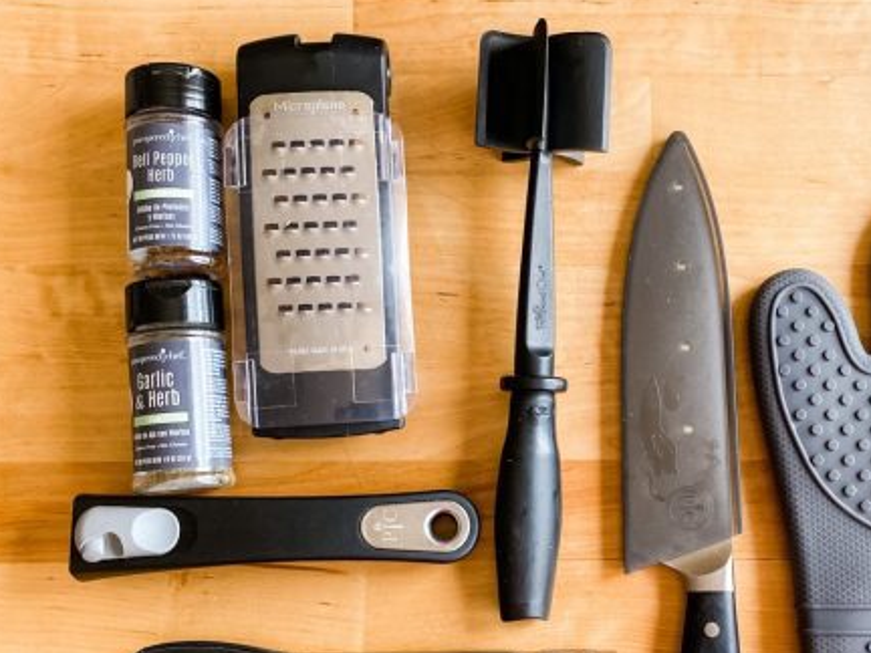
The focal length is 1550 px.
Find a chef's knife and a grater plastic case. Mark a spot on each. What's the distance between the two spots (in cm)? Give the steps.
Chef's knife: at (684, 460), depth ~ 74.3 cm
Grater plastic case: at (317, 263), depth ~ 72.8 cm
Offset in the image plane ~ 19.7 cm
Depth offset = 74.3 - 72.8 = 1.5 cm
Straight-line distance = sqrt(offset in the image plane**2 + depth offset**2) = sqrt(19.7**2 + 1.5**2) = 19.8 cm
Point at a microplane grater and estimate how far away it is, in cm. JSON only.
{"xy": [317, 230], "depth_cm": 72.9}
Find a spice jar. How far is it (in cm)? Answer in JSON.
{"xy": [178, 385], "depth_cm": 71.5}
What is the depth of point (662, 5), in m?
0.778
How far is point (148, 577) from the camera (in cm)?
75.1
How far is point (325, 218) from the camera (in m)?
0.729
